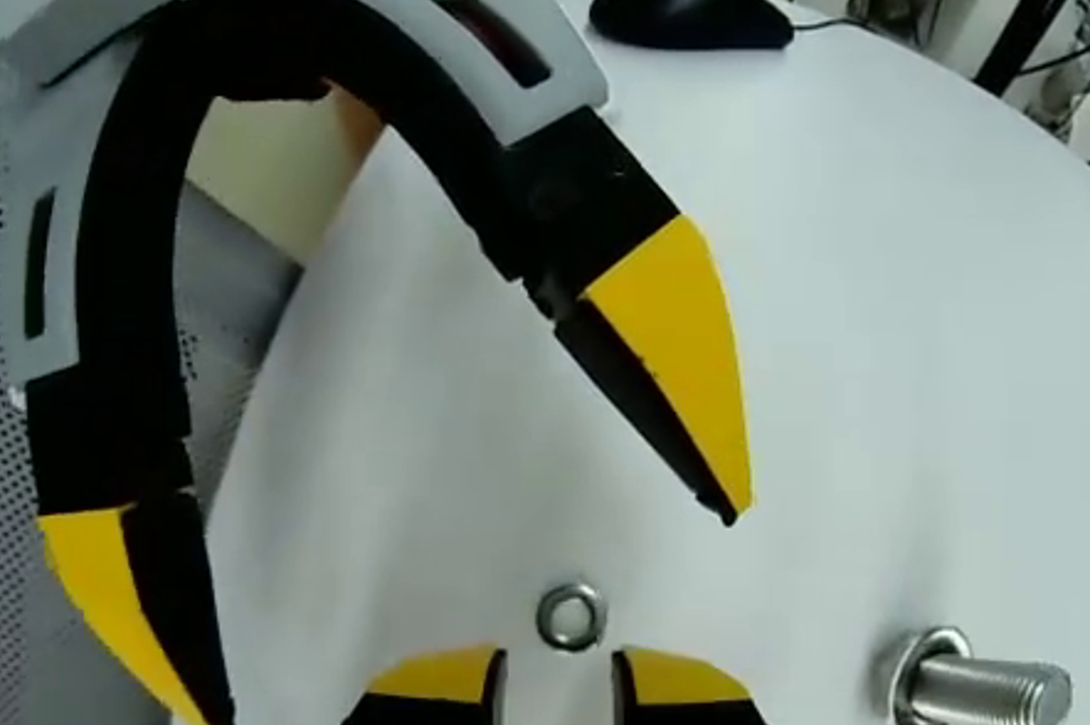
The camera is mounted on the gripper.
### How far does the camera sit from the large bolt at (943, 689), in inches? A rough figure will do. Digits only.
4

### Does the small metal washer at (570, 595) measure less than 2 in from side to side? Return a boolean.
true

